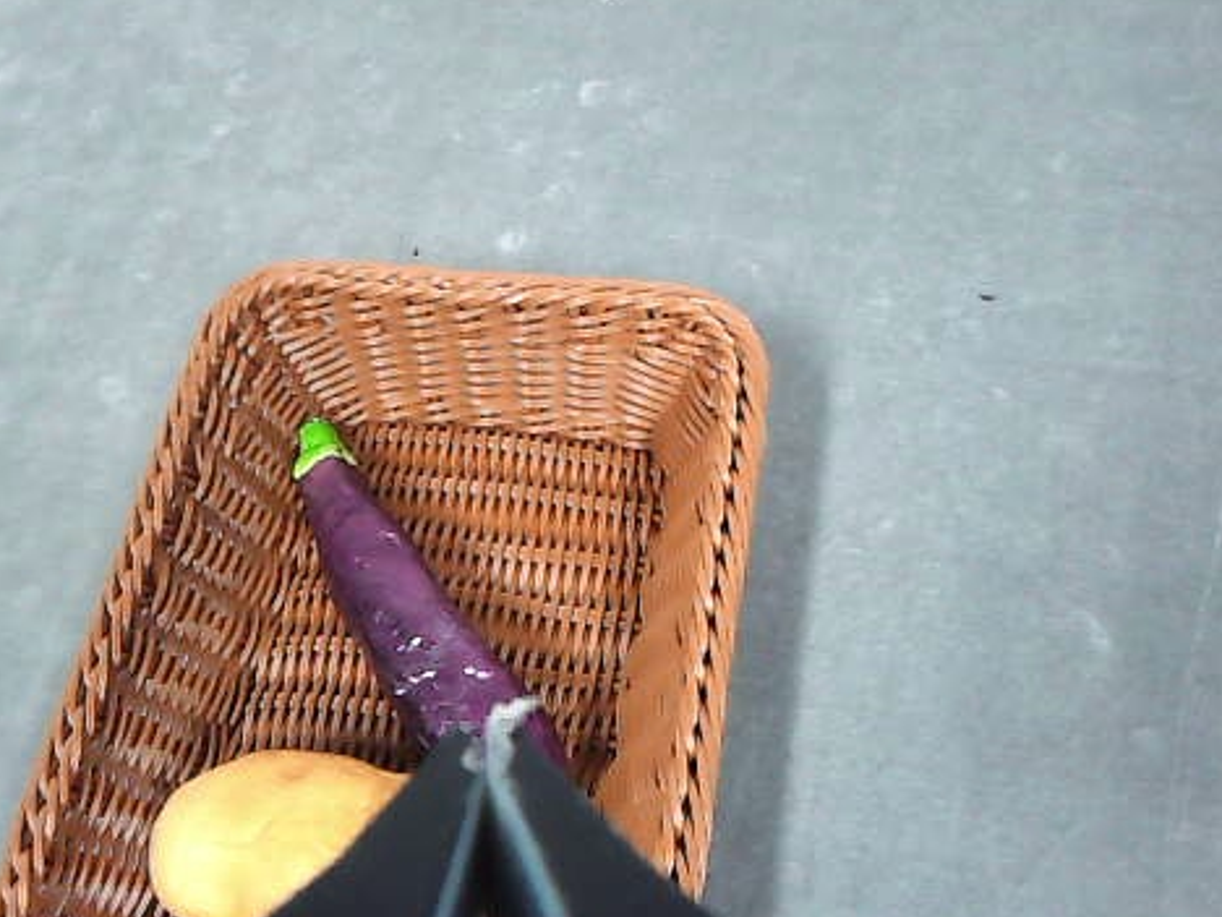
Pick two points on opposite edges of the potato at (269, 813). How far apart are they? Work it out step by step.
Real span ≈ 6.2 cm
Edge pixels: (163, 902), (339, 755)
Span in the image = √((339 - 163)² + (902 - 755)²) = 229 px
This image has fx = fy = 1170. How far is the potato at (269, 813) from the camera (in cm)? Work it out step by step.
Distance = focal length × real span / span in the image = 1170 × 6.2 / 229 = 31.7 cm
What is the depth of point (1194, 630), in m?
0.378
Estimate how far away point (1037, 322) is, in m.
0.434
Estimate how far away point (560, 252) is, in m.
0.479
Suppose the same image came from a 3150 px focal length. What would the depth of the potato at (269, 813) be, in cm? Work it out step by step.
Distance = focal length × real span / span in the image = 3150 × 6.2 / 229 = 85.3 cm
